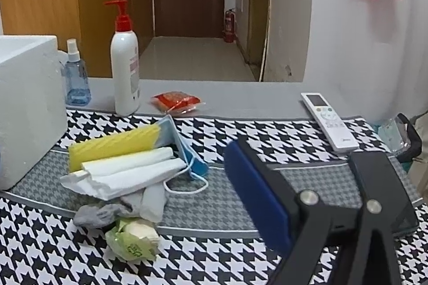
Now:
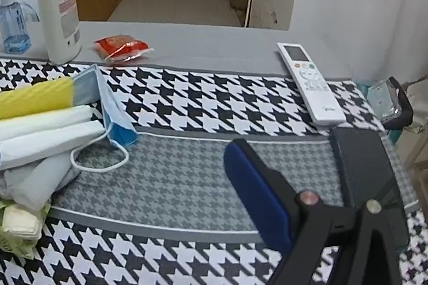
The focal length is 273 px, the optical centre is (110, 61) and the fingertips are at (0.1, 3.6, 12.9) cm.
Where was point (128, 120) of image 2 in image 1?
[200, 158]
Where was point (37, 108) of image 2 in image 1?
[129, 149]
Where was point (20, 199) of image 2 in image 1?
[146, 215]
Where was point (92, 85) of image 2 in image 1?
[165, 132]
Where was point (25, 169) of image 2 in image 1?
[136, 195]
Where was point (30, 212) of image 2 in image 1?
[151, 225]
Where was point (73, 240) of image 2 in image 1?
[174, 248]
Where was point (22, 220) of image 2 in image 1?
[147, 231]
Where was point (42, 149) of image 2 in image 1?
[146, 179]
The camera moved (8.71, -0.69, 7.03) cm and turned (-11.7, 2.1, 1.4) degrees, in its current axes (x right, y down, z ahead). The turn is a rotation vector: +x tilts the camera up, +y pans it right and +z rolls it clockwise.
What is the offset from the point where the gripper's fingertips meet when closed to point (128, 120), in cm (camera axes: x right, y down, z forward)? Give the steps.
Same point in image 1: (200, 158)
Lens distortion: too large to triangulate
Depth ~ 26.4 cm
Right of the camera ~ 1.7 cm
Down from the camera ~ 5.9 cm
From the fingertips = (right, down, depth) - fingertips = (1.7, 5.9, 26.4) - (0.1, 3.6, 12.9) = (1.6, 2.3, 13.5) cm
Between the fingers? no
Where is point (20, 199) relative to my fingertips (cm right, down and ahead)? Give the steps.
Same point in image 1: (146, 215)
Lens distortion: too large to triangulate
Depth ~ 16.3 cm
Right of the camera ~ -6.2 cm
Down from the camera ~ 9.5 cm
From the fingertips = (right, down, depth) - fingertips = (-6.2, 9.5, 16.3) - (0.1, 3.6, 12.9) = (-6.3, 5.9, 3.4) cm
Between the fingers? no
